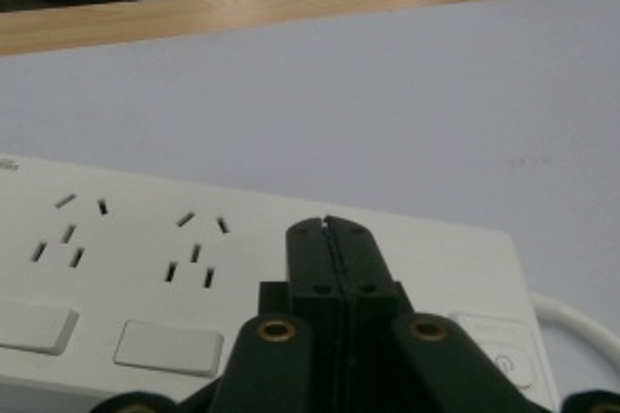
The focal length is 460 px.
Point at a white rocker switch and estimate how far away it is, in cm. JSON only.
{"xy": [13, 325], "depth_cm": 13.3}
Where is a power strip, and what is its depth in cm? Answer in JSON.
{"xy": [64, 295], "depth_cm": 14.2}
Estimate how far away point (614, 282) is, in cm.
20.5
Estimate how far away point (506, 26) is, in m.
0.365
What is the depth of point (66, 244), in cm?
15.4
